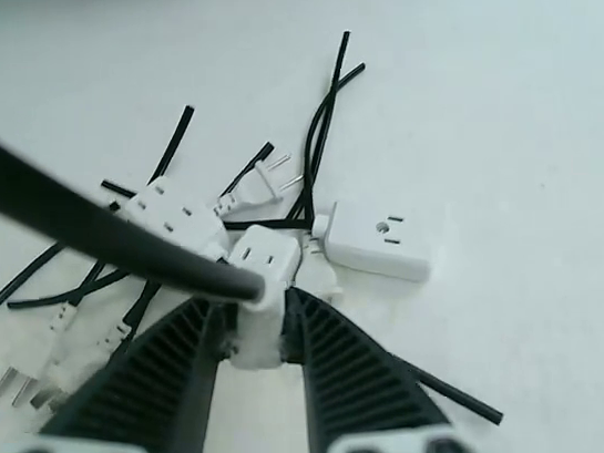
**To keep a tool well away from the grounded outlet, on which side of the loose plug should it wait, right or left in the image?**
left

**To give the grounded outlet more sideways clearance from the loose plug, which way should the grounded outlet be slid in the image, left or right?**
right

